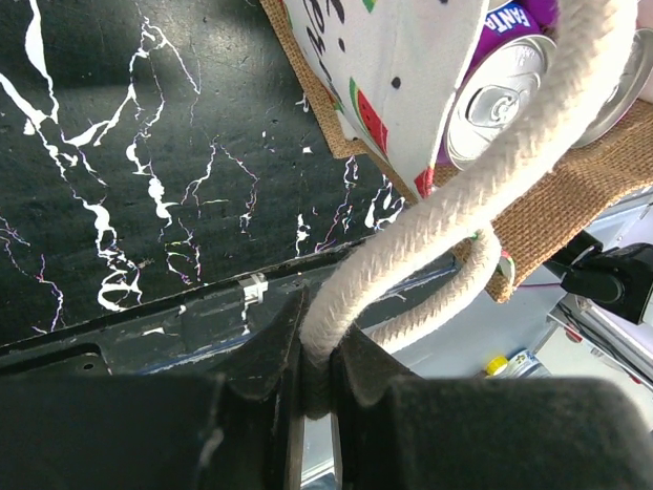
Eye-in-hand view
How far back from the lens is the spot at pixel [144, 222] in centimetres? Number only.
24.5

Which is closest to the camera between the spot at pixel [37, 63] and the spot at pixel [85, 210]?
spot at pixel [37, 63]

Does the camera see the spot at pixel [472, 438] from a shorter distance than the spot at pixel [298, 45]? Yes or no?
yes

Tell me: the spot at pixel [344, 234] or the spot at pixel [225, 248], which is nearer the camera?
spot at pixel [225, 248]

